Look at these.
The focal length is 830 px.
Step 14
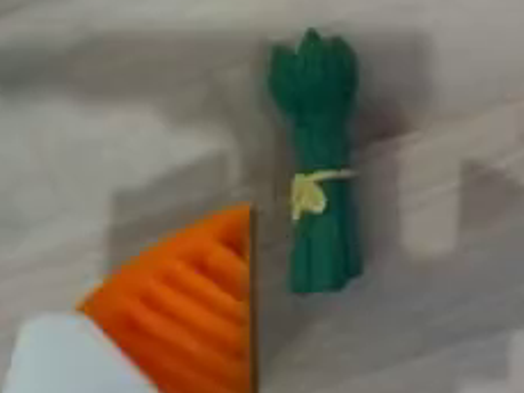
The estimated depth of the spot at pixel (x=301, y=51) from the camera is 0.33 meters.
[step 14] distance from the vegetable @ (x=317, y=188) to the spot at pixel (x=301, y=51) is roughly 0.05 meters
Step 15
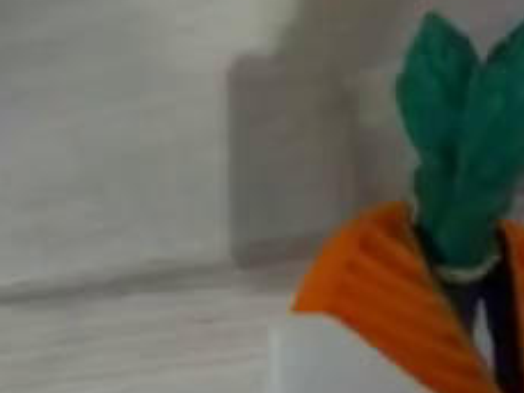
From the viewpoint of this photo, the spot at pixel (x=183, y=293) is 0.26 meters away.
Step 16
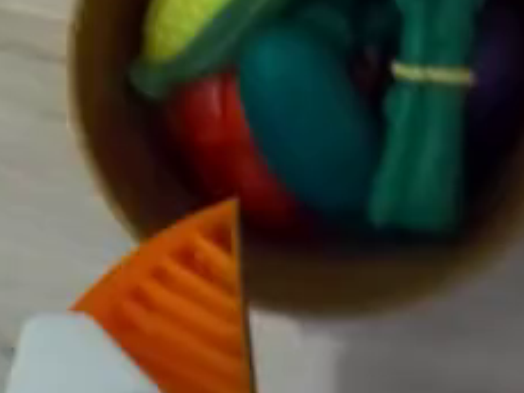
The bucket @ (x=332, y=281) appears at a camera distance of 0.25 meters.
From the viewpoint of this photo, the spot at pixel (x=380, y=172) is 0.26 meters away.
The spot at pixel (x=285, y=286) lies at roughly 0.25 meters from the camera.
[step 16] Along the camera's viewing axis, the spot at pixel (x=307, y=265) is 0.26 meters out.
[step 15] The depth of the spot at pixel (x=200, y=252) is 0.25 meters.
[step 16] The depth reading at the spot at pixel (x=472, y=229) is 0.26 meters.
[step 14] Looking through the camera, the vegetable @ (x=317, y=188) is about 0.32 meters away.
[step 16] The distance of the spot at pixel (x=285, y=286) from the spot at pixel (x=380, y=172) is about 0.05 meters.
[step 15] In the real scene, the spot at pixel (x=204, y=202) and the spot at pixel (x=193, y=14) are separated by 0.05 meters, point to point.
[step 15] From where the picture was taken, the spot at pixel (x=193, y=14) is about 0.22 meters away.
